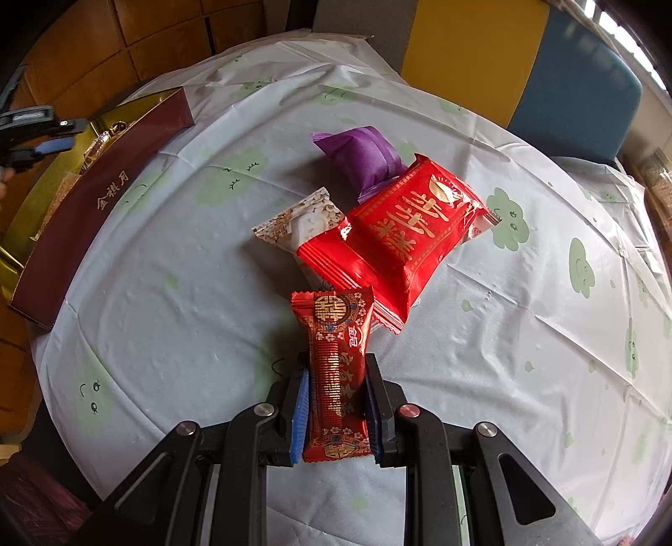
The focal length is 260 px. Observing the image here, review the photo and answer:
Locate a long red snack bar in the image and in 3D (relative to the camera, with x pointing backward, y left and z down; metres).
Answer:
(338, 361), at (-0.102, -0.002, 0.027)

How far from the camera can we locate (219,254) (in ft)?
0.469

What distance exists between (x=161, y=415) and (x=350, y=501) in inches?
4.18

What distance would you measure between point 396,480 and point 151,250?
201 mm

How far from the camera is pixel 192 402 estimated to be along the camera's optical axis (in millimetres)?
110

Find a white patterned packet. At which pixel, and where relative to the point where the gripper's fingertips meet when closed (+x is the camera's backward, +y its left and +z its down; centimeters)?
(300, 221), offset (-0.6, 1.9, -7.5)

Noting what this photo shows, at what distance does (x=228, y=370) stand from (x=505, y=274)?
0.178 meters

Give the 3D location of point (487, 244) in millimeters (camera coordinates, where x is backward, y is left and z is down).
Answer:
(-155, -107, -34)

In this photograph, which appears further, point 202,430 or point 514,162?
point 514,162

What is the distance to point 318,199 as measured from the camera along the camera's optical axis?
5.69 inches

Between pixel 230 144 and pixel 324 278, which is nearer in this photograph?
pixel 324 278

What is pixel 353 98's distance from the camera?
0.720 feet

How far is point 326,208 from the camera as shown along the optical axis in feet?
0.459

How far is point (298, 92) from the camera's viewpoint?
23.0 centimetres

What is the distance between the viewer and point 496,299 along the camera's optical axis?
140 millimetres

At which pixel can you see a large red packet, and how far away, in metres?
[403,248], 0.121 metres

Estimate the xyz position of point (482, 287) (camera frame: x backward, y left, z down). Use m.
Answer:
(-0.143, -0.093, -0.004)

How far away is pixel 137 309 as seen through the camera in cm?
12.7

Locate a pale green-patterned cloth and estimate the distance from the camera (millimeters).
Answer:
(168, 273), 137 millimeters

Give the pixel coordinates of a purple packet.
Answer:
(361,156)

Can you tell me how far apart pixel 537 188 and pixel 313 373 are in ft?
0.880

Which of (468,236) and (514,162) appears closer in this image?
(468,236)
